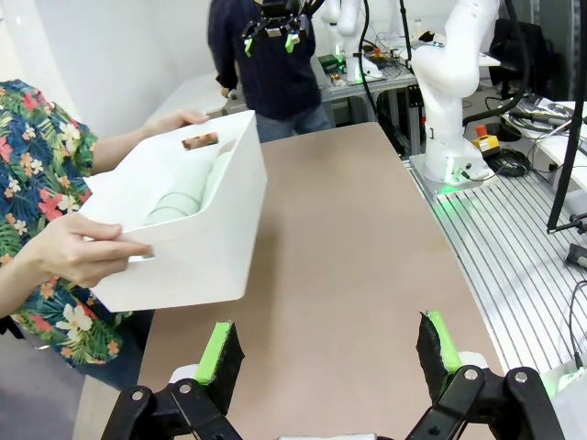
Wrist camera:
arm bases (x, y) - (450, 102)
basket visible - Yes
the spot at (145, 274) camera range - 391 mm
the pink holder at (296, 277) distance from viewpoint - Pink holder not found
